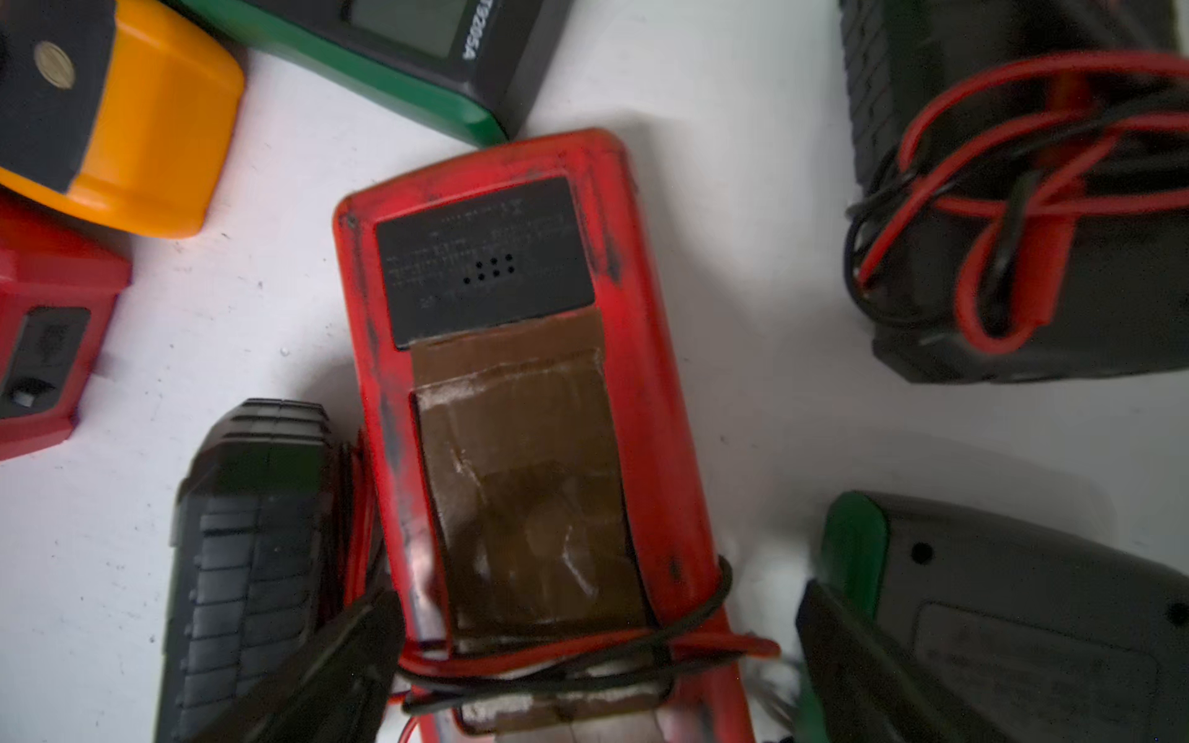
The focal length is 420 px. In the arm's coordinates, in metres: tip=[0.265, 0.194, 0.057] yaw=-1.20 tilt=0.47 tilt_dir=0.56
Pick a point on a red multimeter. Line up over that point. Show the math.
Red multimeter: at (497, 243)
Where the gripper would land: (600, 593)
Offset right in the image ≈ -0.028 m
Offset up in the image ≈ 0.081 m
Image right, in the arm's axes = (cos(yaw), sin(yaw)) = (cos(-1.20), sin(-1.20)) = (0.362, -0.932)
Image up, in the arm's axes = (-sin(yaw), cos(yaw)) = (0.932, 0.362)
Move = offset right × image right + offset up × image up = -0.028 × (0.362, -0.932) + 0.081 × (0.932, 0.362) = (0.065, 0.055) m
Goal = tip + move = (0.265, 0.194) + (0.065, 0.055) = (0.330, 0.249) m
Length of the move = √(0.065² + 0.055²) = 0.085 m
Already lined up (within 0.02 m)? 0.085 ≥ 0.02, so no
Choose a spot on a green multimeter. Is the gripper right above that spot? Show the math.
Green multimeter: at (448, 60)
Where the gripper would land: (600, 593)
Offset right in the image ≈ -0.045 m
Offset up in the image ≈ 0.131 m
Image right, in the arm's axes = (cos(yaw), sin(yaw)) = (cos(-1.20), sin(-1.20)) = (0.362, -0.932)
Image up, in the arm's axes = (-sin(yaw), cos(yaw)) = (0.932, 0.362)
Move = offset right × image right + offset up × image up = -0.045 × (0.362, -0.932) + 0.131 × (0.932, 0.362) = (0.106, 0.089) m
Goal = tip + move = (0.265, 0.194) + (0.106, 0.089) = (0.371, 0.283) m
Length of the move = √(0.106² + 0.089²) = 0.138 m
Lined up (within 0.02 m)? 0.138 ≥ 0.02, so no
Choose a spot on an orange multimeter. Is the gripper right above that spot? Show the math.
Orange multimeter: at (121, 88)
Where the gripper would land: (600, 593)
Offset right in the image ≈ -0.144 m
Offset up in the image ≈ 0.127 m
Image right, in the arm's axes = (cos(yaw), sin(yaw)) = (cos(-1.20), sin(-1.20)) = (0.362, -0.932)
Image up, in the arm's axes = (-sin(yaw), cos(yaw)) = (0.932, 0.362)
Move = offset right × image right + offset up × image up = -0.144 × (0.362, -0.932) + 0.127 × (0.932, 0.362) = (0.066, 0.180) m
Goal = tip + move = (0.265, 0.194) + (0.066, 0.180) = (0.331, 0.374) m
Length of the move = √(0.066² + 0.180²) = 0.192 m
Lined up (within 0.02 m)? 0.192 ≥ 0.02, so no
